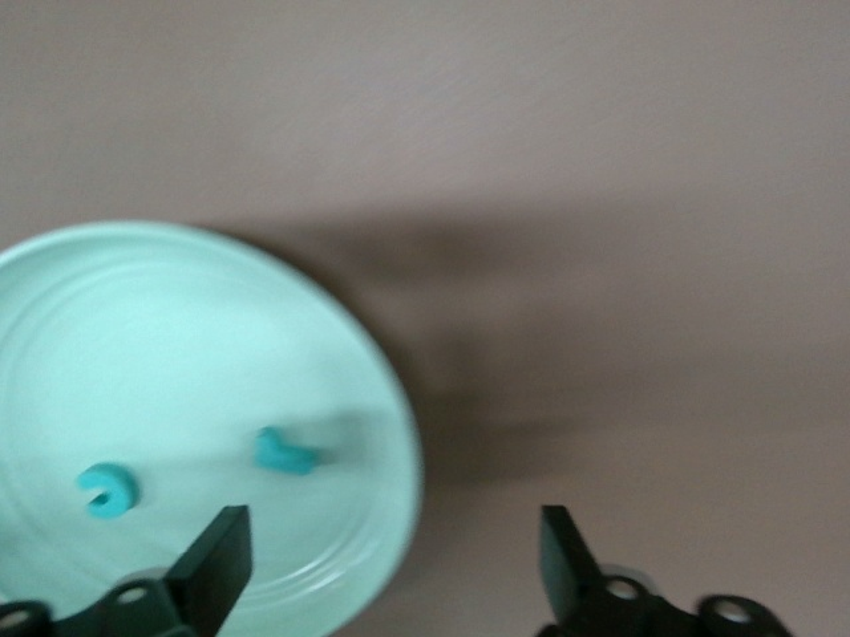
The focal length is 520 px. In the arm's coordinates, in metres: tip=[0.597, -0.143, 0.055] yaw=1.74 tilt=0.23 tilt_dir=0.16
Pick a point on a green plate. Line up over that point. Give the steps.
Green plate: at (161, 341)
Going straight down, the gripper lands at: (402, 453)
Error right in the image ≈ -0.096 m
Error up in the image ≈ 0.042 m
Image right, in the arm's axes = (cos(yaw), sin(yaw)) = (cos(1.74), sin(1.74)) = (-0.168, 0.986)
Image up, in the arm's axes = (-sin(yaw), cos(yaw)) = (-0.986, -0.168)
Move = error right × image right + error up × image up = -0.096 × (-0.168, 0.986) + 0.042 × (-0.986, -0.168) = (-0.025, -0.102) m
Goal = tip + move = (0.597, -0.143) + (-0.025, -0.102) = (0.572, -0.245) m
Length of the move = √((-0.025)² + (-0.102)²) = 0.105 m
Lined up already (within 0.02 m)? 0.105 ≥ 0.02, so no
